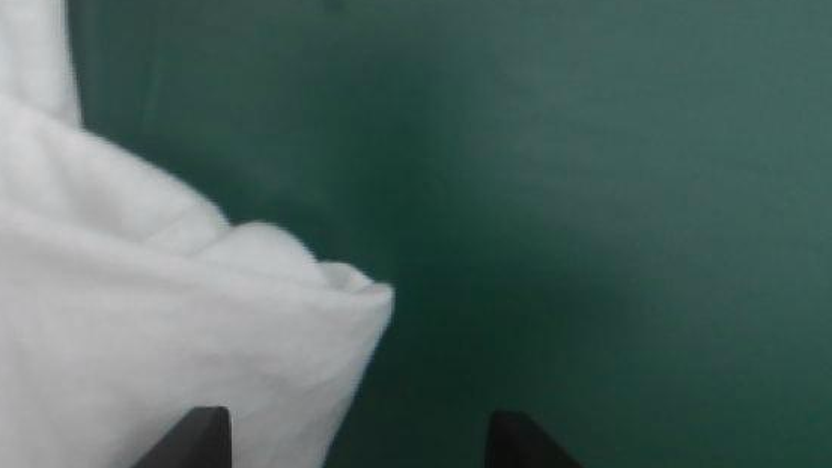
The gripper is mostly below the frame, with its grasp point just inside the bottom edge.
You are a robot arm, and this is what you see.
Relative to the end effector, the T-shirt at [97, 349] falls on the left.
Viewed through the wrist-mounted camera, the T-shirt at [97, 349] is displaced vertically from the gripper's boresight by 8mm up.
